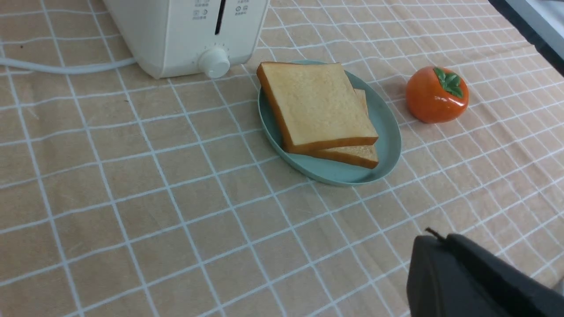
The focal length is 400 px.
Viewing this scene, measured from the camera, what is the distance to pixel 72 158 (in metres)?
0.339

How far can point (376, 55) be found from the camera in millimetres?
634

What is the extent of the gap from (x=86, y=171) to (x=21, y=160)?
48 millimetres

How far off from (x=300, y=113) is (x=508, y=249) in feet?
1.019

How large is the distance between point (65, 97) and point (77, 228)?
0.132 m

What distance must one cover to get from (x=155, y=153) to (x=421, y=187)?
1.054 feet

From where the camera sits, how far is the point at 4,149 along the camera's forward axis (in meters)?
0.320

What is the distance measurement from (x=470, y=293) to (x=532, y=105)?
799 millimetres

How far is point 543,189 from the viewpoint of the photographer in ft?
1.972

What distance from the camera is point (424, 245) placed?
0.106 metres

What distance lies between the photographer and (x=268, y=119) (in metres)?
0.451

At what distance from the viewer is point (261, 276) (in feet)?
1.144

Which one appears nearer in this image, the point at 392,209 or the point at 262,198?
the point at 262,198

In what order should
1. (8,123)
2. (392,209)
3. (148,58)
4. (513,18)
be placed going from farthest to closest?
(513,18) → (392,209) → (148,58) → (8,123)

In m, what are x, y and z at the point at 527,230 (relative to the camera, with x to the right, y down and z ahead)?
(0.322, 0.090, 0.531)

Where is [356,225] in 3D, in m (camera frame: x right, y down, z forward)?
(0.077, 0.066, 0.425)

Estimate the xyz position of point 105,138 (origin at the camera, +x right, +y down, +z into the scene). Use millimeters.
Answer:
(-162, -23, 362)

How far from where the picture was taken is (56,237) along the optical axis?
30.0 cm

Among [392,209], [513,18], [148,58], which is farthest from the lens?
[513,18]

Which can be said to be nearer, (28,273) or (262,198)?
(28,273)

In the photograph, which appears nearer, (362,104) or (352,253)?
(352,253)

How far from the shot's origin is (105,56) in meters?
0.404

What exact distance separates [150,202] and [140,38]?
16.1 centimetres
